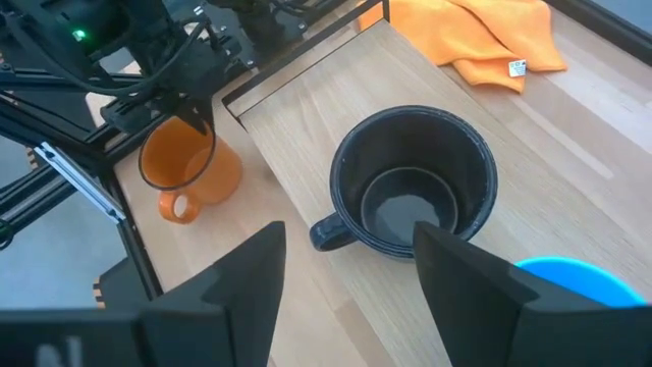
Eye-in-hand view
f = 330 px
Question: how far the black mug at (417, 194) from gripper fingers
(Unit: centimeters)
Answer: 18.1 cm

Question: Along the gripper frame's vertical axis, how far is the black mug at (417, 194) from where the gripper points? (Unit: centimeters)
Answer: down: 5.0 cm

